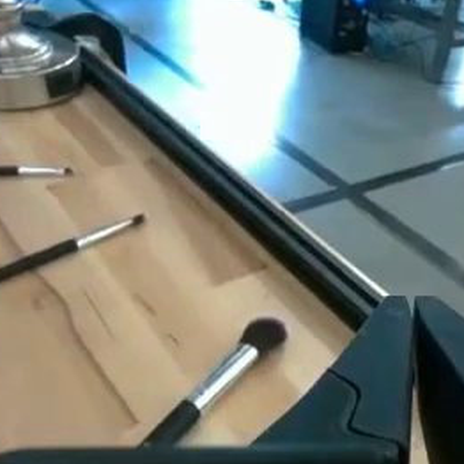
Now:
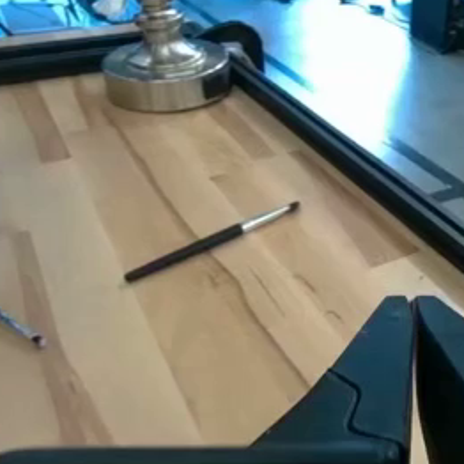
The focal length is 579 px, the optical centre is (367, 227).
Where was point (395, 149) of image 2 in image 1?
[281, 149]
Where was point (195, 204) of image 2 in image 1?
[26, 216]
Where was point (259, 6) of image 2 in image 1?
out of view
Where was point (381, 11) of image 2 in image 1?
[271, 7]
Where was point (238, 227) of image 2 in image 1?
[72, 243]
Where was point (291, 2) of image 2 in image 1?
out of view
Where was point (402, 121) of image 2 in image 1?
[290, 120]
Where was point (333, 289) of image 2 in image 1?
[172, 310]
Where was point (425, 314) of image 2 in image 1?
on the gripper
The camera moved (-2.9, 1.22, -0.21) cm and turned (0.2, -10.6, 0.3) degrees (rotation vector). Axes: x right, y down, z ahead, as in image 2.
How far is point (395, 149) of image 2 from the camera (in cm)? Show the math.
In image 1: (281, 149)
Lens distortion: small
With the camera's turn undone = (281, 149) rotated by (-0.2, 10.6, -0.3) degrees = (388, 152)
Shift in x = 388 - 395 = -7 px, too small to triangulate
Estimated depth ≈ 237.1 cm
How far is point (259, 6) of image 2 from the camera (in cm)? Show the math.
In image 1: out of view, so can't triangulate
Estimated depth ≈ 413.4 cm
